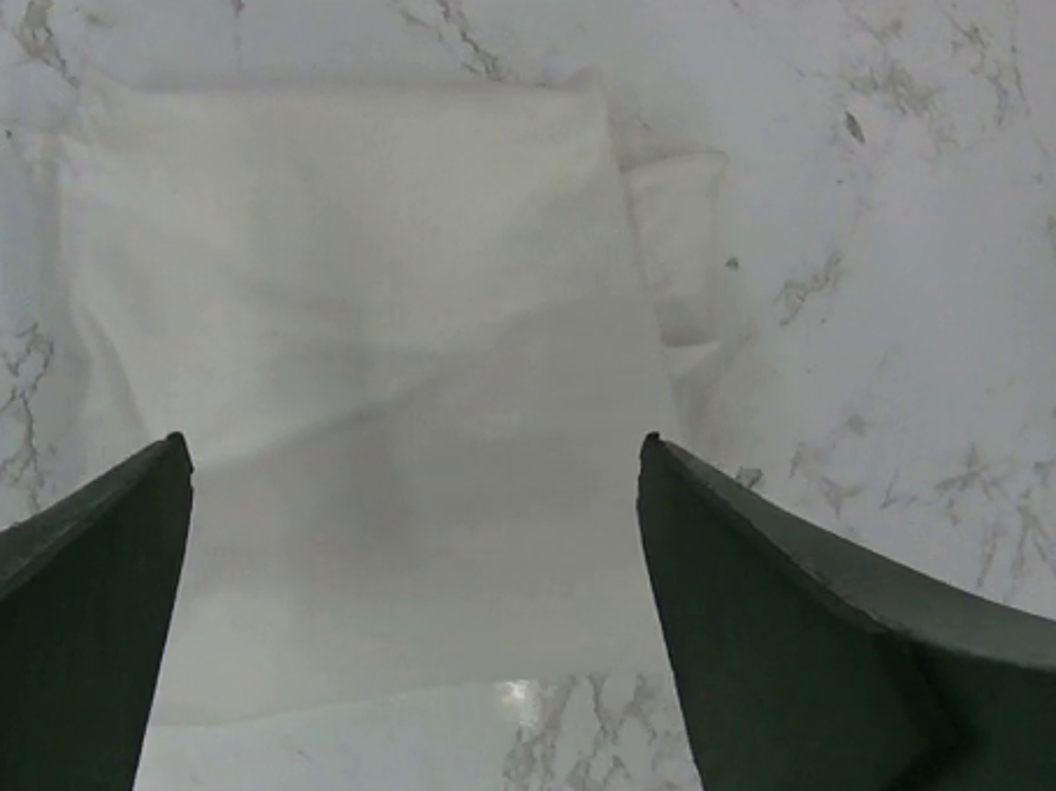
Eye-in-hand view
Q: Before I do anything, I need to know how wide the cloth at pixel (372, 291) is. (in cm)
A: ~18.8 centimeters.
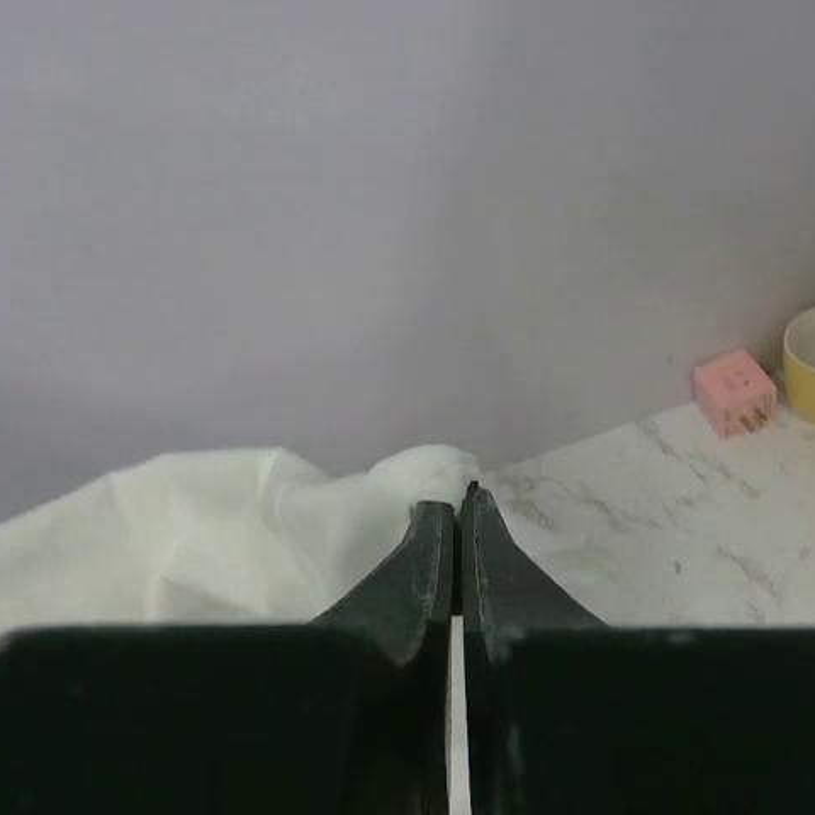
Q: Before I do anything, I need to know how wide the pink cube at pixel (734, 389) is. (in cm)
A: ~7.2 centimeters.
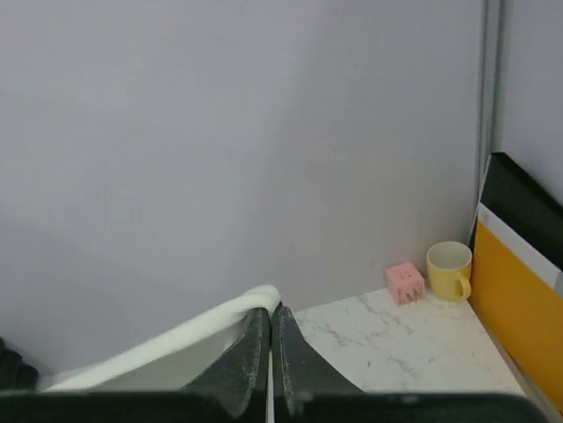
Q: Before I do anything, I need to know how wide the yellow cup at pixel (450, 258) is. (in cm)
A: ~7.5 centimeters.
